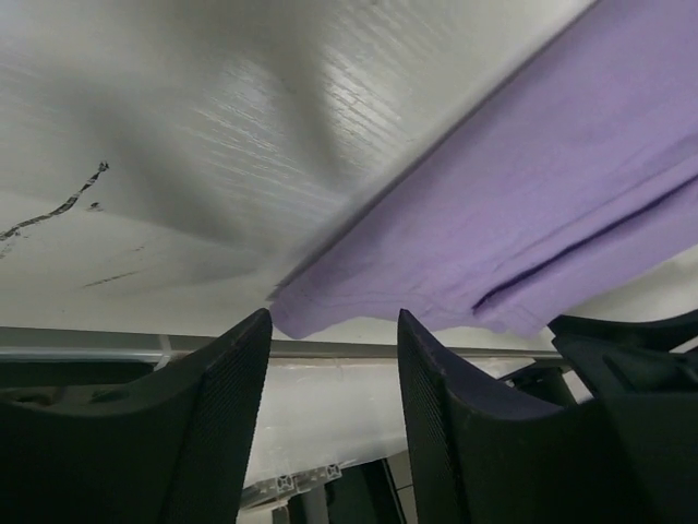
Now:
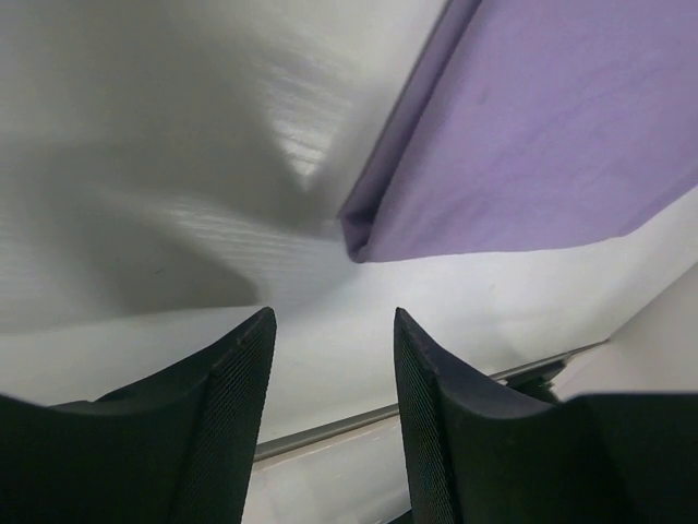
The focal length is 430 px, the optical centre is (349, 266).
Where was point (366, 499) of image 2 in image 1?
[370, 431]
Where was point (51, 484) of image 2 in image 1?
on the gripper
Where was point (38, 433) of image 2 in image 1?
on the gripper
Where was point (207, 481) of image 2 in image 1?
on the gripper
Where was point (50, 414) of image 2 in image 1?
on the gripper
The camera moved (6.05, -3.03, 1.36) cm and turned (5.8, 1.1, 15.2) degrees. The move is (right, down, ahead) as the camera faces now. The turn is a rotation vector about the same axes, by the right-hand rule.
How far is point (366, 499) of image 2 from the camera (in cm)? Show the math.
Match in image 1: (370, 431)
Lens distortion: small
Without the rotation = (370, 431) rotated by (-5.8, -1.1, -15.2) degrees = (413, 471)
Shift in x = 413 − 366 = 47 px
Pixels from centre = 413 − 349 = 64 px
Depth = (focal length × move right − pixels from centre × move ahead) / shift = (430 × 6.05 − 64 × 1.36) / 47 = (2601.5 − 87.04) / 47 = 2514.46 / 47 = 53.5 cm
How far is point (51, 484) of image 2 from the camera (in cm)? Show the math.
Match in image 1: it moves with the camera, so can't triangulate
Estimated depth ≈ 4.4 cm
